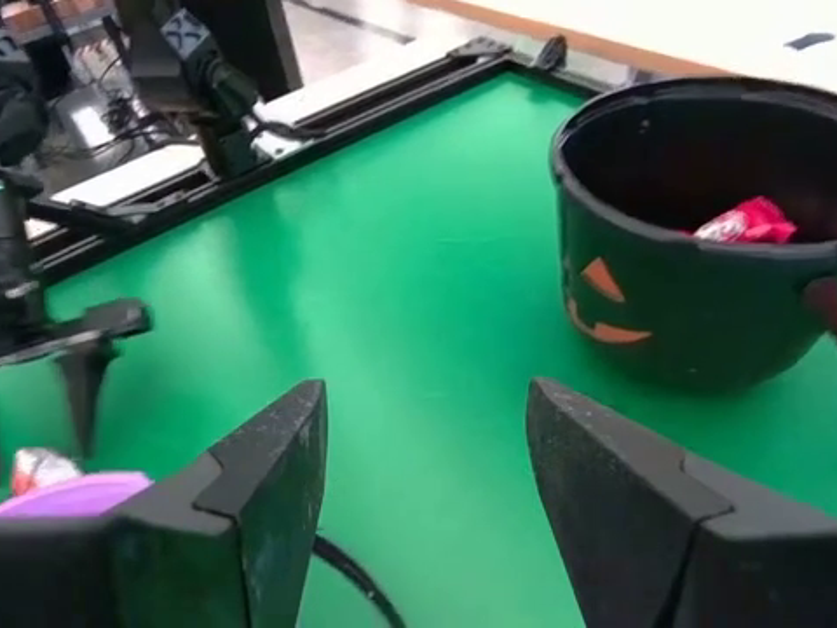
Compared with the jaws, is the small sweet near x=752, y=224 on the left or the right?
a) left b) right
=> b) right
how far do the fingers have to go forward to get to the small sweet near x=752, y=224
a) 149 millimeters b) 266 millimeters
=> b) 266 millimeters
